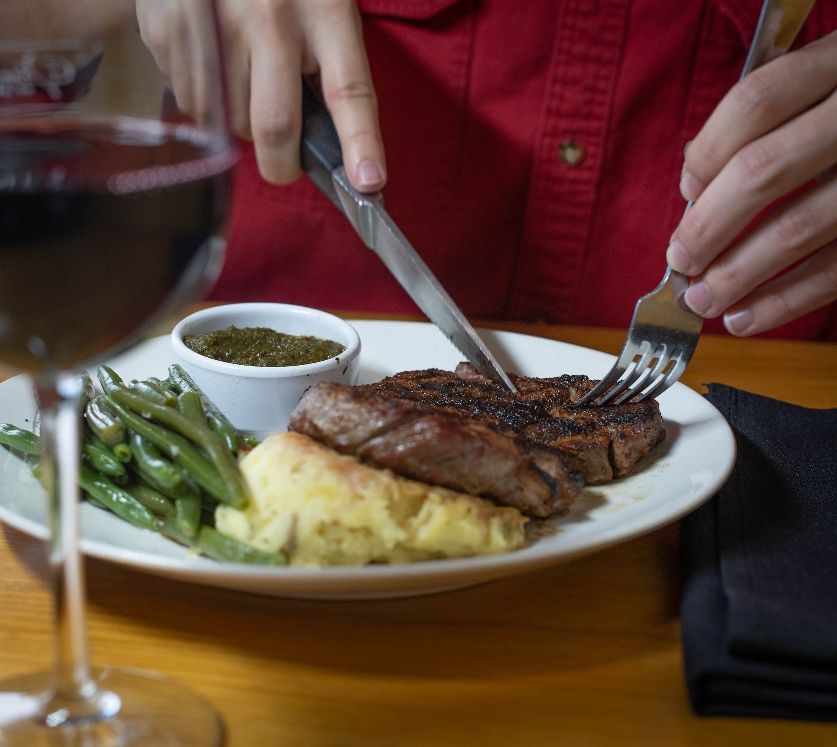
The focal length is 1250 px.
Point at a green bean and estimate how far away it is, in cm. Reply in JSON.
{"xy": [193, 436], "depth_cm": 45.6}
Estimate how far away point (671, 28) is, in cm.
66.7
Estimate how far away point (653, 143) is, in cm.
70.4
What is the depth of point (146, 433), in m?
0.460
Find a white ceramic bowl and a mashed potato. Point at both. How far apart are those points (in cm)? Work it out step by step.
White ceramic bowl: at (264, 384), depth ≈ 52.8 cm
Mashed potato: at (358, 511), depth ≈ 40.7 cm
Difference in the image plane ≈ 6.1 cm
Depth difference = 52.8 − 40.7 = 12.1 cm
Total distance = √(difference in the image plane² + depth difference²) = √(6.1² + 12.1²) = 13.6 cm
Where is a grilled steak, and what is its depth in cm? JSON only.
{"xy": [484, 434], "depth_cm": 44.4}
